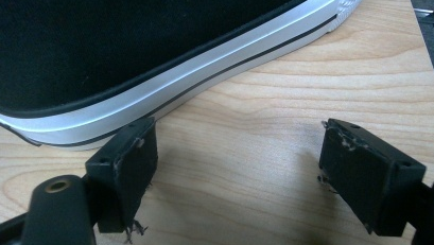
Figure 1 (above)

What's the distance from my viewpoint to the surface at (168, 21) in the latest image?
about 3.2 inches
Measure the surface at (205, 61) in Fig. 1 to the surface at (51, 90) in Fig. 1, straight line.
about 2.3 inches
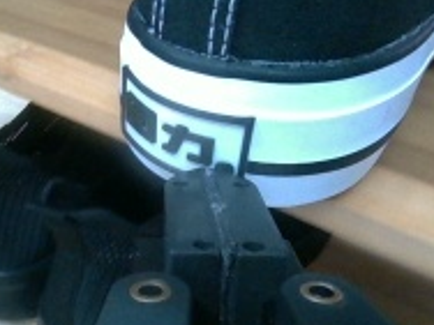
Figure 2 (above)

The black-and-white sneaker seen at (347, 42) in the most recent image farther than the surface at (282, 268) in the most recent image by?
about 1.9 inches
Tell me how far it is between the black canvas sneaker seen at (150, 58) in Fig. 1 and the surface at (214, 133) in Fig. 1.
about 1.8 inches
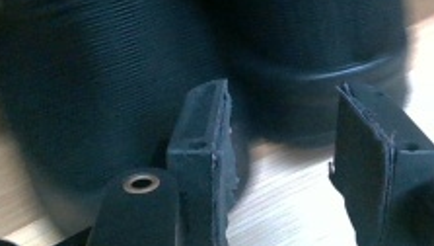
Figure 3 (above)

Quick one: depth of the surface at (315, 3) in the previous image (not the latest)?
about 4.9 inches
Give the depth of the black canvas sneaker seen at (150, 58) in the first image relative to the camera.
about 3.5 inches
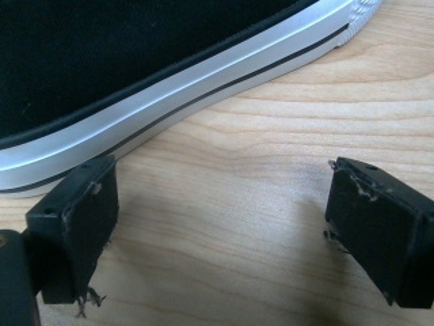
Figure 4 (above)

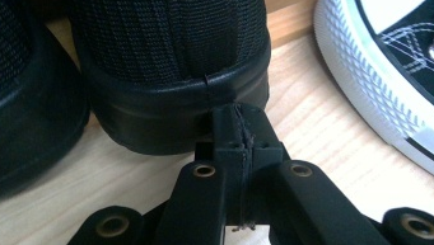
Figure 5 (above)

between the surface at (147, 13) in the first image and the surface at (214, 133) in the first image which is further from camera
the surface at (214, 133) in the first image
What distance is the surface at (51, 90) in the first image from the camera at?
about 3.0 inches
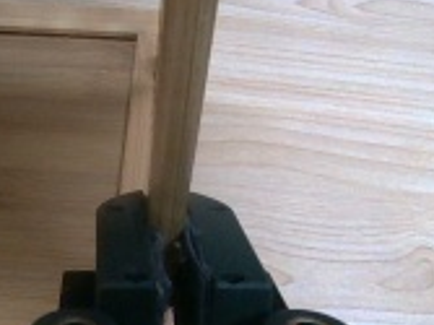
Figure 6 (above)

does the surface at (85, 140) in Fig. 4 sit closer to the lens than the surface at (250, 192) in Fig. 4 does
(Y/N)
Y
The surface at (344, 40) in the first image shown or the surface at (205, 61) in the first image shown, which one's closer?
the surface at (205, 61) in the first image shown
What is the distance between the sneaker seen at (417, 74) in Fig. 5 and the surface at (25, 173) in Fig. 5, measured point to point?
about 6.9 inches
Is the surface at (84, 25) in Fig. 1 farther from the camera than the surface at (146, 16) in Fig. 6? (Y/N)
N
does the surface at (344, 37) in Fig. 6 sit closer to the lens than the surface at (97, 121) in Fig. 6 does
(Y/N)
N
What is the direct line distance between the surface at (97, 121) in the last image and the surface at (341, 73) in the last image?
about 4.6 inches
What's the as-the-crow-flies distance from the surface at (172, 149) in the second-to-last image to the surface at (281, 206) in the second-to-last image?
about 2.7 inches
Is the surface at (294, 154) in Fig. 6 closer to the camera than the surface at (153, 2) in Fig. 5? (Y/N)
N
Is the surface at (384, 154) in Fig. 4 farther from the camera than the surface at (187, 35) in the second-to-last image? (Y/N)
Y
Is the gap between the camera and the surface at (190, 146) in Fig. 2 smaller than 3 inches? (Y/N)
N
